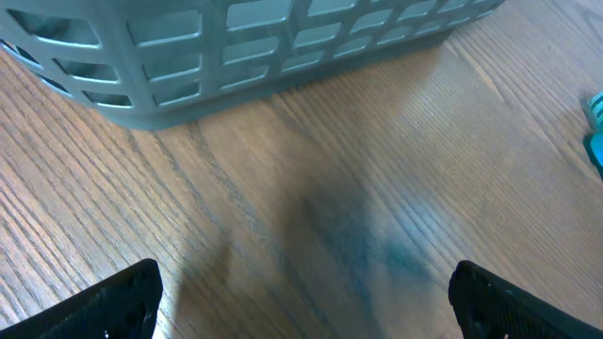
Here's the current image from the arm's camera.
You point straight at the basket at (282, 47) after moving 1.0 centimetres to the left and 6.0 centimetres up.
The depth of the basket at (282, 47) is 15.1 centimetres.
